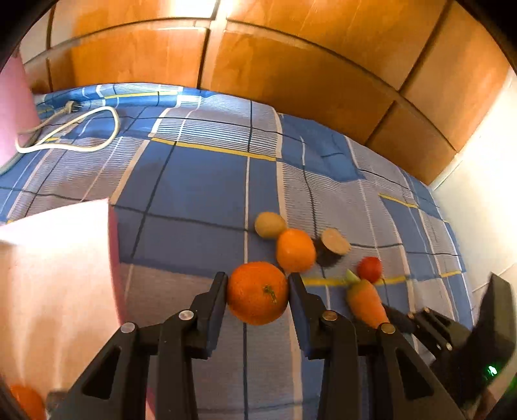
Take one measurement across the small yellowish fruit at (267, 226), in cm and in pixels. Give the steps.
Real size ≈ 2.6 cm
Edge pixels: (258, 235), (279, 215)
Apparent size = √((279 - 258)² + (235 - 215)²) = 29 px
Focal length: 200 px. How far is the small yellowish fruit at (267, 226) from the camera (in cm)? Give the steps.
Depth = focal length × real size / apparent size = 200 × 2.6 / 29 = 17.9 cm
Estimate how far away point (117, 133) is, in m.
0.197
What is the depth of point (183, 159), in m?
0.208
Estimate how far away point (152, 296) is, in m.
0.125
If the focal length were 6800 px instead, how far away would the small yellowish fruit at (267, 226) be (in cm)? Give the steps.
Depth = focal length × real size / apparent size = 6800 × 2.6 / 29 = 609.7 cm
